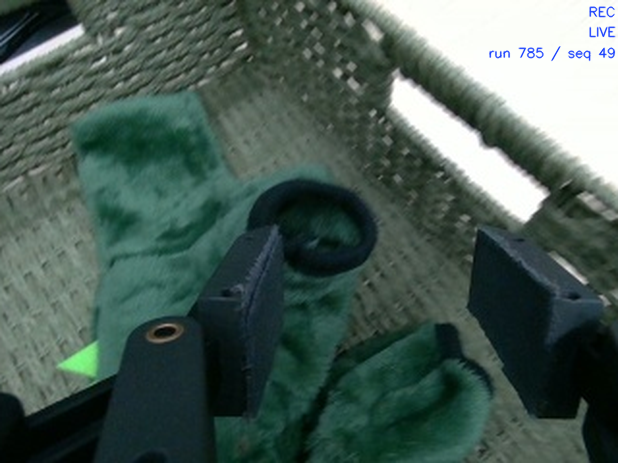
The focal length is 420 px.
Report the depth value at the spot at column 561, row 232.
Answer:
about 5.4 inches
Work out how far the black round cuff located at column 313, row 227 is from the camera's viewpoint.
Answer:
about 6.6 inches
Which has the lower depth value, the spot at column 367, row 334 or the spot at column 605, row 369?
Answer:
the spot at column 605, row 369
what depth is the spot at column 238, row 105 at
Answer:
about 11.7 inches
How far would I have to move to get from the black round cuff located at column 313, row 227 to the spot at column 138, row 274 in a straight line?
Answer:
about 4.0 inches
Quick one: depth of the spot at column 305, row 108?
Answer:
about 11.1 inches
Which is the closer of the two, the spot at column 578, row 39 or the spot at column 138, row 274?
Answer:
the spot at column 138, row 274
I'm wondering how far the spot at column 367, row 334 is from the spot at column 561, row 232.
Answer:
about 4.4 inches
